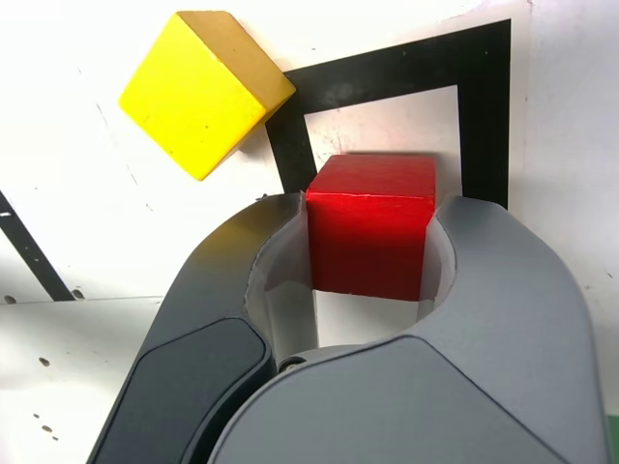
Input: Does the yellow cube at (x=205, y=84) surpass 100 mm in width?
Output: No
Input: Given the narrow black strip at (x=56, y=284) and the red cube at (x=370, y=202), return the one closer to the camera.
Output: The red cube
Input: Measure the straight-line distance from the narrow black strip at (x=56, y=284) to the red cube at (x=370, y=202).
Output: 23.8 cm
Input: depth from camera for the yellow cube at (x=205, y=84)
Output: 12.1 cm
